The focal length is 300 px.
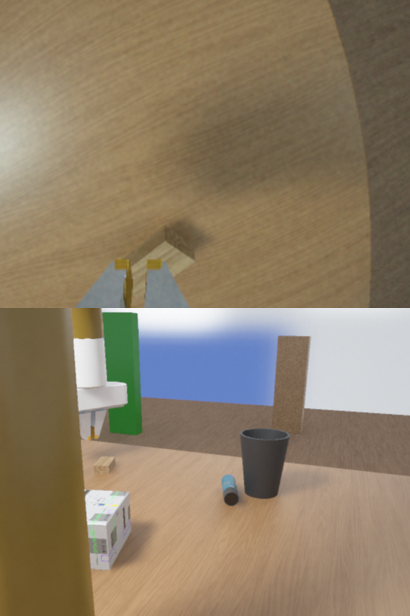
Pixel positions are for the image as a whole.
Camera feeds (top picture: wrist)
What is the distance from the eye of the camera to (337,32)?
0.138 m

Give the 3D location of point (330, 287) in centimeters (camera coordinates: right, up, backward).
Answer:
(11.3, -11.6, -22.9)

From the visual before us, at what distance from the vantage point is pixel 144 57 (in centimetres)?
13.2

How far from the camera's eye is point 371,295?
4.504ft

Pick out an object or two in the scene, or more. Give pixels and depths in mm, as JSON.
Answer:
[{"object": "block", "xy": [160, 248], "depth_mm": 163}]

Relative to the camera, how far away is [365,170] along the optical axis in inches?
7.01

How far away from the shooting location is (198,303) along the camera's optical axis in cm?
21.1

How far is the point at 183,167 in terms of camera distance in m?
0.159

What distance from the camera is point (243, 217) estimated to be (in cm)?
17.9

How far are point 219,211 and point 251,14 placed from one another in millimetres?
110

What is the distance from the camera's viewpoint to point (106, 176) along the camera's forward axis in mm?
155

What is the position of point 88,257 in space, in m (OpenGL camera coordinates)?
(-0.076, -0.069, -0.178)
